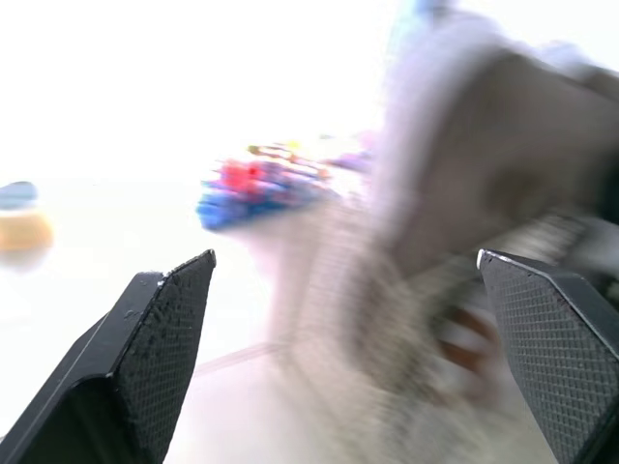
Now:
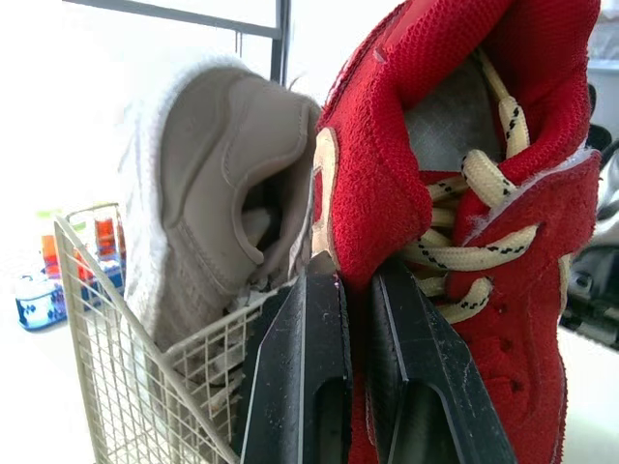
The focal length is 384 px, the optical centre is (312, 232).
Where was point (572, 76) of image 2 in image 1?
moved
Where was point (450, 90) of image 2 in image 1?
out of view
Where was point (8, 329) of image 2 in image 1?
[170, 220]
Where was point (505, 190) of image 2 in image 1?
out of view
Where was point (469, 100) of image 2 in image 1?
out of view
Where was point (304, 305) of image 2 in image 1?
on the gripper
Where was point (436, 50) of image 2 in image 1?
moved
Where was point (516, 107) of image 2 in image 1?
out of view
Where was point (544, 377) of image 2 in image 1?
out of view
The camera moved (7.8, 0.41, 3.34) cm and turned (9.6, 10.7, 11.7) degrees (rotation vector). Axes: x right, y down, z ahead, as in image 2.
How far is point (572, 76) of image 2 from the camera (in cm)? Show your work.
Match in image 1: it moved, so can't triangulate
Depth ≈ 8.2 cm
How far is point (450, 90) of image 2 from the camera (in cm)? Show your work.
Match in image 1: out of view, so can't triangulate
Depth ≈ 8.9 cm
